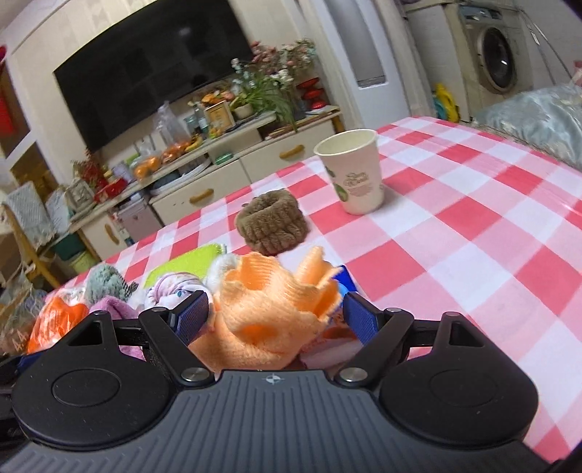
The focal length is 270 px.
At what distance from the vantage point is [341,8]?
0.903 meters

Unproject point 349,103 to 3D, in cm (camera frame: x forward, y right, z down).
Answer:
(119.3, 36.3, -61.8)

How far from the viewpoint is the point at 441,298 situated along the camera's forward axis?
17.5 cm

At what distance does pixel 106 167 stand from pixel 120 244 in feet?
1.641

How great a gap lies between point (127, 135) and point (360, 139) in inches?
60.24

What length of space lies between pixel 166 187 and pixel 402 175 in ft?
4.078

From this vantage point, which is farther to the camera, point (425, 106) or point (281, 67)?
point (281, 67)

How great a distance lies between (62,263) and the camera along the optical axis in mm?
1536

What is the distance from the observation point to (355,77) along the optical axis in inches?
43.98

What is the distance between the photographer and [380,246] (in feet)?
0.822

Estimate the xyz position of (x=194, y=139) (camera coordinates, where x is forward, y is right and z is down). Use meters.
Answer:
(1.311, -0.420, -0.467)

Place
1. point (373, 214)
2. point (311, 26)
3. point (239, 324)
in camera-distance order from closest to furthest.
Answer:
1. point (239, 324)
2. point (373, 214)
3. point (311, 26)

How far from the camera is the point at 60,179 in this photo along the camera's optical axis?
140.1cm

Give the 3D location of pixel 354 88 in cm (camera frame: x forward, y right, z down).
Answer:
(113.2, 37.6, -67.1)

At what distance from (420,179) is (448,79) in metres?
1.508

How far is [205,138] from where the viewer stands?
1.338 meters

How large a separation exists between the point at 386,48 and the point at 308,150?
65.5 centimetres

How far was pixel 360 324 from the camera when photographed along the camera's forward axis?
103 millimetres

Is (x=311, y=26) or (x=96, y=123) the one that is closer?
(x=311, y=26)

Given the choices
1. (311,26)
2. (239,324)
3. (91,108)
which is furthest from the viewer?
(91,108)

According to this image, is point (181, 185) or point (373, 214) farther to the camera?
point (181, 185)

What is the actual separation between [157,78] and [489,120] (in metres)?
1.513

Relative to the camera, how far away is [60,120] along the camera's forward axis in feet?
4.006
